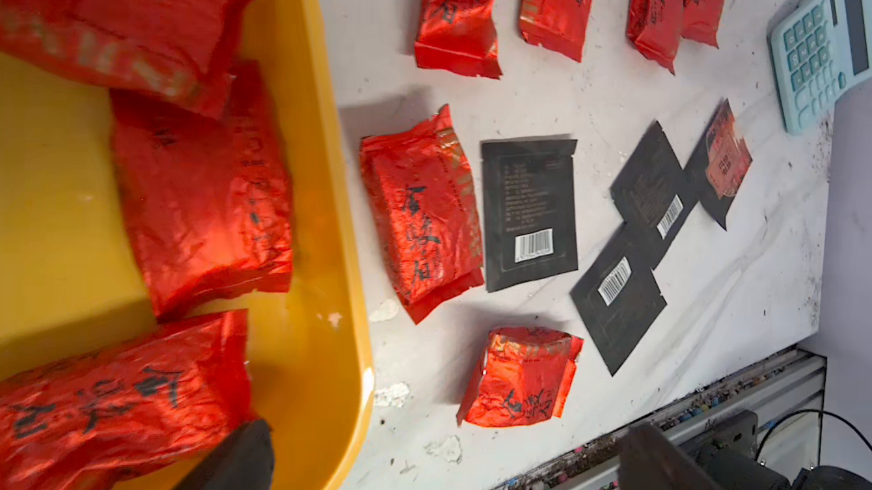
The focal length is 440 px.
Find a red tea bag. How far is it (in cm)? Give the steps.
Location: (416, 169)
Endpoints: (405, 132), (449, 298)
Apparent span = √((449 - 405)² + (298 - 132)²) = 172 px
Actual span ≈ 8.8 cm
Distance = focal length · actual span / apparent span = 440 · 8.8 / 172 = 22.5 cm
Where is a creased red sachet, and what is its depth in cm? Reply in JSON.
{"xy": [524, 373], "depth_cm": 26.6}
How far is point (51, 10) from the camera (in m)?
0.14
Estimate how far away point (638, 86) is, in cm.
34.7
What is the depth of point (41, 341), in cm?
16.3
